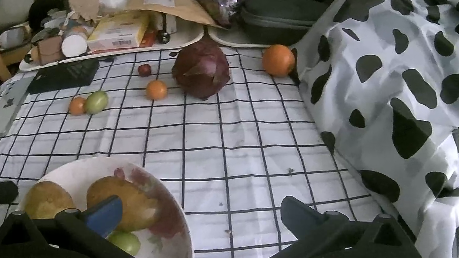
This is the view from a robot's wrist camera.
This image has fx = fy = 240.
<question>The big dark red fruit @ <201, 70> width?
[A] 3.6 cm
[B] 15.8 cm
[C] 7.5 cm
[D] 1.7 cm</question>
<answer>C</answer>
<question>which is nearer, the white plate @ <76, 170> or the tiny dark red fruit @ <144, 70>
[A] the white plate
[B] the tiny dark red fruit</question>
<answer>A</answer>
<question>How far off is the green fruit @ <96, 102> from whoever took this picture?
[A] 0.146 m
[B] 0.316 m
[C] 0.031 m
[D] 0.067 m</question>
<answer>B</answer>
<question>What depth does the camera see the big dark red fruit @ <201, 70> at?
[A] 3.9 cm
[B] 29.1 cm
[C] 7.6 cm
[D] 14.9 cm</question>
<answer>B</answer>
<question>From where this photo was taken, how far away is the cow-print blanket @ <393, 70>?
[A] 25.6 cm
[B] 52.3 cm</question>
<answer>A</answer>
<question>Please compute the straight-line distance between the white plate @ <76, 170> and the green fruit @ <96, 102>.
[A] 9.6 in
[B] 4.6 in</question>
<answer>B</answer>
